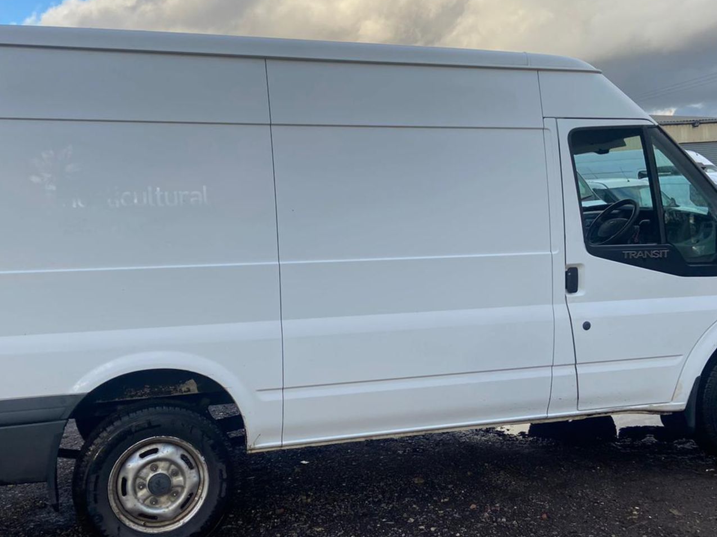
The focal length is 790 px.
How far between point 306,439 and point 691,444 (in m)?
3.10

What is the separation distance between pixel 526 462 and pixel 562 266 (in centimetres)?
156

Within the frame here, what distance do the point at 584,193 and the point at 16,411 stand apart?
3284mm

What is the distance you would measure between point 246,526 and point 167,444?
0.76 m

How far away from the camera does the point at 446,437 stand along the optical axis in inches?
239

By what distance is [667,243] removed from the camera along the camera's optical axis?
15.8ft

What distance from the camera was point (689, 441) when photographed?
5.84 m

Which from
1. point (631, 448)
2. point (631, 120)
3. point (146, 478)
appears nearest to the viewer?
point (146, 478)

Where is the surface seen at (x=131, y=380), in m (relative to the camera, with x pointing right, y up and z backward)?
(-1.15, -0.57, -4.01)

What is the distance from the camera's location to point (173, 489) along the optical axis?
4.02 metres

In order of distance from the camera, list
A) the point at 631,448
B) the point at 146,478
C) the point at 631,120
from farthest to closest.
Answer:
the point at 631,448 → the point at 631,120 → the point at 146,478

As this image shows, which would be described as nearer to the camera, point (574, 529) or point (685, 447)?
point (574, 529)

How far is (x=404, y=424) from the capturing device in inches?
172

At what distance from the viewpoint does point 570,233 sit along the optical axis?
15.0 ft

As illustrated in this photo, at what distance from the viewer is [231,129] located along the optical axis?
4066 mm

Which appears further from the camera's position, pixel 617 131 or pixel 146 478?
pixel 617 131

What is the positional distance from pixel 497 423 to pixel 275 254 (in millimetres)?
1645

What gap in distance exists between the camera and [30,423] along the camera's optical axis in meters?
3.79

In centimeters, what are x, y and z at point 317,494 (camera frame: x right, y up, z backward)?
(-25, -141, -488)

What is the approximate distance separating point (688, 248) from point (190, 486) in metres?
3.27

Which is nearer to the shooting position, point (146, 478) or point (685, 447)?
point (146, 478)

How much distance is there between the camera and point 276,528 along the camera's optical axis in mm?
4363

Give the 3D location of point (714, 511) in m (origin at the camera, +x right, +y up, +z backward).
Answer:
(2.00, -1.36, -4.40)
